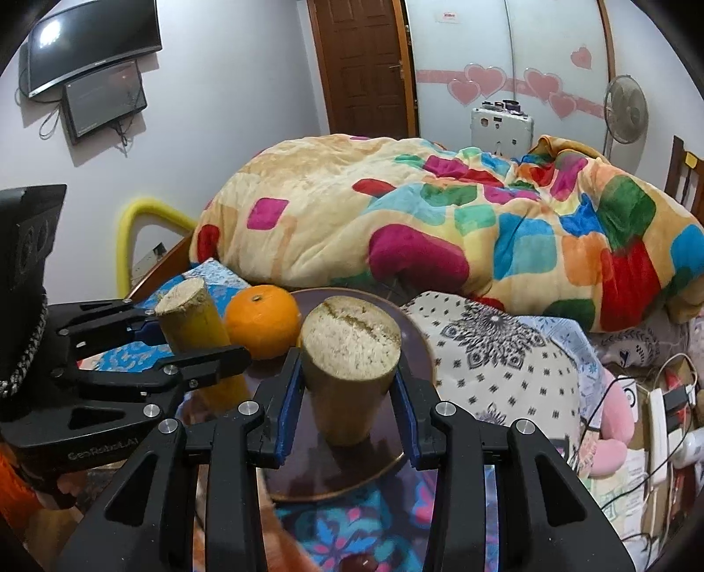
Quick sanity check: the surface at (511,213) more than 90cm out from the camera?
No
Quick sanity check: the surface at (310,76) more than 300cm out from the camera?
No
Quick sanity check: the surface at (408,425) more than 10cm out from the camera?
No
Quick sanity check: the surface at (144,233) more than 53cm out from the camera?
Yes
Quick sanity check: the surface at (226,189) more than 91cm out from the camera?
No
